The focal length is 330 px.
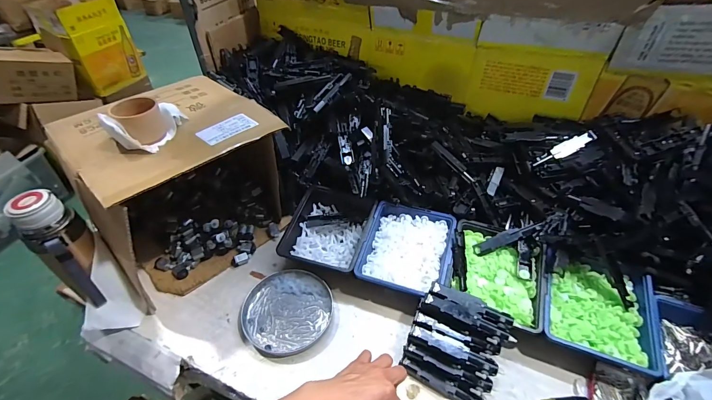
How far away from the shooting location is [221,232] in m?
0.63

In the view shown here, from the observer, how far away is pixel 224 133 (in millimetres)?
533

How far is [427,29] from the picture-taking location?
2.174 ft

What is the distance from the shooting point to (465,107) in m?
0.71

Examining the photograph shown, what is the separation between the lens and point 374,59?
749 millimetres

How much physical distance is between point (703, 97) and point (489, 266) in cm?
46.3

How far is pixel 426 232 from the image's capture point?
60.3cm

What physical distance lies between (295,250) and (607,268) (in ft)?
1.67

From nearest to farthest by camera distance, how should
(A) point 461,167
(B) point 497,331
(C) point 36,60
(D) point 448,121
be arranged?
(B) point 497,331 < (A) point 461,167 < (D) point 448,121 < (C) point 36,60

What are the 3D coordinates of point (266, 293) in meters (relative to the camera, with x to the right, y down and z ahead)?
(-0.156, 0.164, 0.579)

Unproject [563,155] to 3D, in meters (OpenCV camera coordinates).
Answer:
(0.355, -0.077, 0.571)

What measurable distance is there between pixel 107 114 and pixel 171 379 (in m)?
0.39

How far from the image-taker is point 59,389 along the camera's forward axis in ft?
3.81

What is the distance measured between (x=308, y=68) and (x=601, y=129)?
0.57 metres

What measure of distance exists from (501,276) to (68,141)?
2.358 ft

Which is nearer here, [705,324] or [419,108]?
[705,324]

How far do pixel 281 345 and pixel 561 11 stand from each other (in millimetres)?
712

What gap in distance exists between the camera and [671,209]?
0.49 metres

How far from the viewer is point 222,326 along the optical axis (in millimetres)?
541

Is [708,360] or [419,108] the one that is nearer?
[708,360]

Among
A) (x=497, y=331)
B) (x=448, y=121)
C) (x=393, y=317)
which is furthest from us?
(x=448, y=121)

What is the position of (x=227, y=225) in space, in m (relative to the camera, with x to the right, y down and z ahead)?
(-0.255, 0.052, 0.656)

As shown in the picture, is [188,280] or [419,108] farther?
[419,108]
